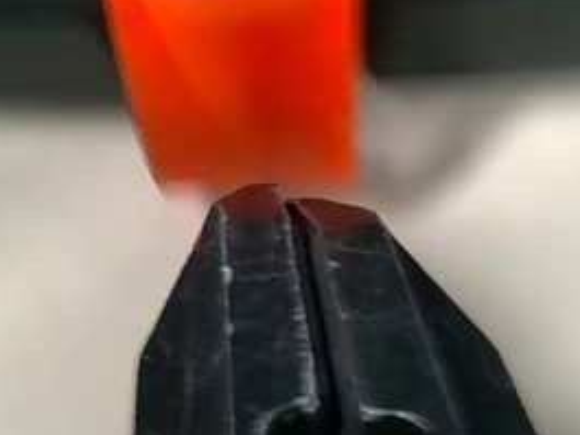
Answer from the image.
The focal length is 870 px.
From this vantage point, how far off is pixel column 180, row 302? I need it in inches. 3.2
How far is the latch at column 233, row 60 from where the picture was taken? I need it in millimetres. 96
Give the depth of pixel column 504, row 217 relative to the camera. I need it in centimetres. 12.2
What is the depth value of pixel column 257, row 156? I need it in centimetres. 11.2
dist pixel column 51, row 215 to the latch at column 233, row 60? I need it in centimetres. 4.1
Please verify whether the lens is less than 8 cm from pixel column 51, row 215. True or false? false
